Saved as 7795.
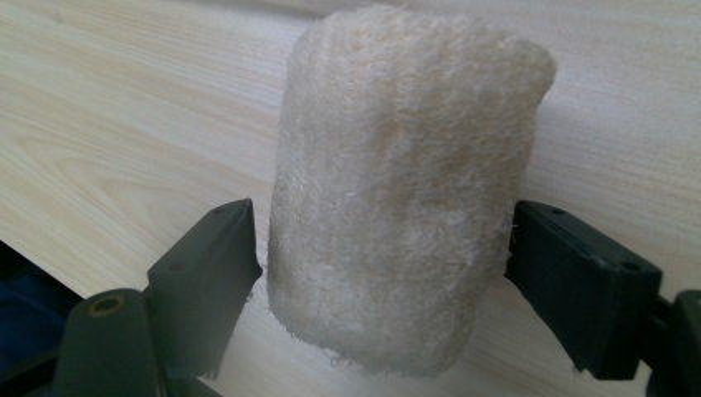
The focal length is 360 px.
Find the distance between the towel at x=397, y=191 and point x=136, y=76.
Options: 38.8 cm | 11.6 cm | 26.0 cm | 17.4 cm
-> 17.4 cm
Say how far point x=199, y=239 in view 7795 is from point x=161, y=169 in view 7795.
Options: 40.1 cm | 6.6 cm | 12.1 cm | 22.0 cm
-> 12.1 cm
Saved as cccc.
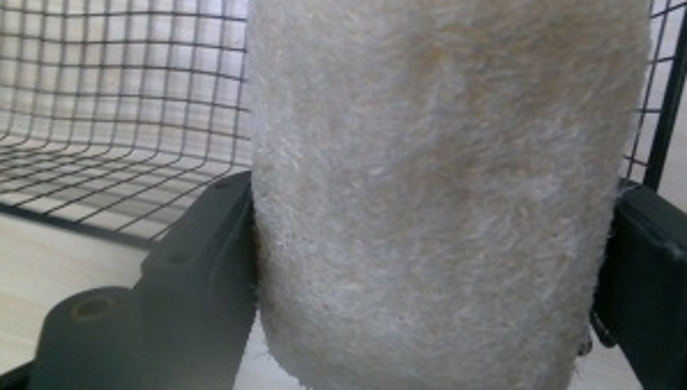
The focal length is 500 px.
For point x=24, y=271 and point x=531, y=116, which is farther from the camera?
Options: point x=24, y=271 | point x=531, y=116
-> point x=24, y=271
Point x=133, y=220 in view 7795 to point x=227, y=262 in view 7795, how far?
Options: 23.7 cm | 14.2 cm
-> 14.2 cm
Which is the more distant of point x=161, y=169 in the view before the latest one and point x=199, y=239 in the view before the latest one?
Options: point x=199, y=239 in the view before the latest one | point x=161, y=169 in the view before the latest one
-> point x=161, y=169 in the view before the latest one
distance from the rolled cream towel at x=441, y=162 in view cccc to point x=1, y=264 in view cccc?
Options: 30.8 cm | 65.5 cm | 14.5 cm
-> 30.8 cm
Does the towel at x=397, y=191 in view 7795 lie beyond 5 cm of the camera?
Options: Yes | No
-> Yes
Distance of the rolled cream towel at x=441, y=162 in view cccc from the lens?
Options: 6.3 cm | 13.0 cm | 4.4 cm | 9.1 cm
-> 6.3 cm
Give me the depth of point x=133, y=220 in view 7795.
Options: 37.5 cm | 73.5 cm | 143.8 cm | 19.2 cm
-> 19.2 cm
